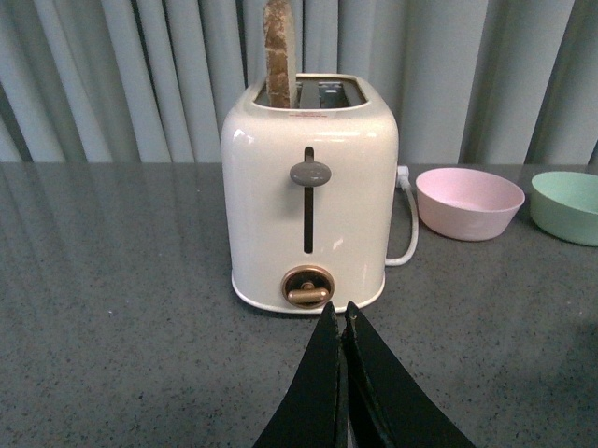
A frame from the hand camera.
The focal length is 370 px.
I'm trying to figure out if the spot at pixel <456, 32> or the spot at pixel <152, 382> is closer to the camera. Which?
The spot at pixel <152, 382>
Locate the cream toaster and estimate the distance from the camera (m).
<312, 192>, 0.24 m
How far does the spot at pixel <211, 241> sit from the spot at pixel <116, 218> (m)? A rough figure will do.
0.14 m
